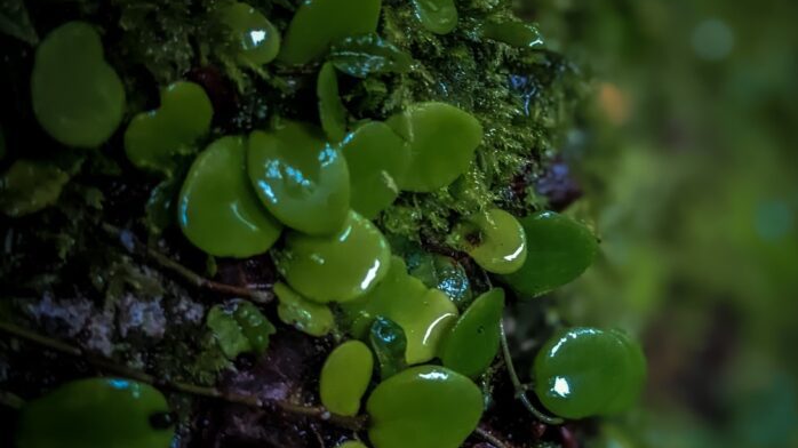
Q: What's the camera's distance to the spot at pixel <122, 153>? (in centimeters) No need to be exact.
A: 9cm
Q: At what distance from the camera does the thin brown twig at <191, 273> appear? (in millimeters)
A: 92mm
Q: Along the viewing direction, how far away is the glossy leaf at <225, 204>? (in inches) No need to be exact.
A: 4in
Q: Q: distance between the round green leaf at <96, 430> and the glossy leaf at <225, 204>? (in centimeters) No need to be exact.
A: 2cm
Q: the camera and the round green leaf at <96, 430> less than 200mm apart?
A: yes
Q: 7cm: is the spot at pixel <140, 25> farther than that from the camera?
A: yes
